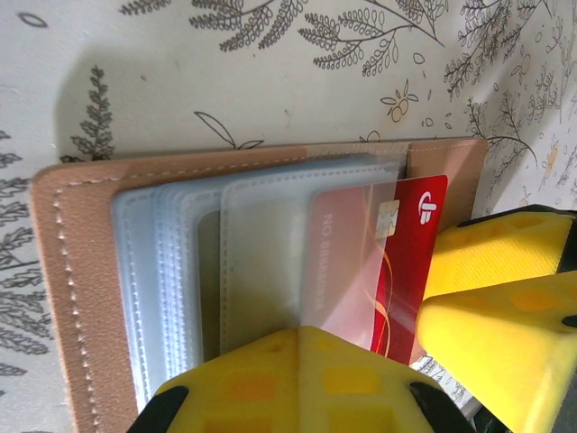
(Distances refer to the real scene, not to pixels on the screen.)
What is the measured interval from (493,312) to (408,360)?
0.189 feet

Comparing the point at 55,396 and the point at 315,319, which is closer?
the point at 55,396

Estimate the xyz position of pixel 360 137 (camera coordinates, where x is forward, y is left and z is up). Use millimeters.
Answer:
(106, -21, 24)

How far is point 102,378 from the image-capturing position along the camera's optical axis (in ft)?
0.25

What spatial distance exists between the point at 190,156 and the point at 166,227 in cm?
1.6

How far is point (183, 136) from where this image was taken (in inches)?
2.85

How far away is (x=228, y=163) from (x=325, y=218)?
1.06 inches

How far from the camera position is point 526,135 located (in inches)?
7.40

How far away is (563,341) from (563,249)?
0.06 m

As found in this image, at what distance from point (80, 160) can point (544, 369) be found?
110mm

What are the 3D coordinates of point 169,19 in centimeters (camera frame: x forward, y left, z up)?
(6.4, 2.2, 3.7)

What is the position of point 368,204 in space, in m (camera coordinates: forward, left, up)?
(0.095, -0.021, 0.003)

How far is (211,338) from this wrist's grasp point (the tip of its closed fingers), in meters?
0.03

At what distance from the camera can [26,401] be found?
69 mm

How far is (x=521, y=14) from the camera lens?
0.477 feet

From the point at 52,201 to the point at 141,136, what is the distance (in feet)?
0.06

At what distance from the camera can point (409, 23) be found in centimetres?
10.5

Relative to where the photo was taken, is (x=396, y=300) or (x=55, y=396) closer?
(x=55, y=396)

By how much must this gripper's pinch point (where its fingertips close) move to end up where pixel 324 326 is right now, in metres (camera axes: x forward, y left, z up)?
(0.005, -0.007, 0.004)

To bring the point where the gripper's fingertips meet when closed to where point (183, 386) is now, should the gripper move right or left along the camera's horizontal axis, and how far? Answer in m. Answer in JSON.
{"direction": "left", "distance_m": 0.022}

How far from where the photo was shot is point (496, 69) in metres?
0.15

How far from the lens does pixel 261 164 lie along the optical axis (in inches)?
3.30

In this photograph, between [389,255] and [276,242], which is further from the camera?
[389,255]

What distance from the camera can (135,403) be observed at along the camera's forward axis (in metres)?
0.08

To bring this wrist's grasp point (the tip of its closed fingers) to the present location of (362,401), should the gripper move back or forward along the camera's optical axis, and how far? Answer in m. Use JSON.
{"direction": "back", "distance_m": 0.035}

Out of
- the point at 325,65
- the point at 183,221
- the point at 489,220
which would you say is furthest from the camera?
the point at 489,220

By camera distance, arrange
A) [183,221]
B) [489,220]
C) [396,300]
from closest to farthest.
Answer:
1. [183,221]
2. [396,300]
3. [489,220]
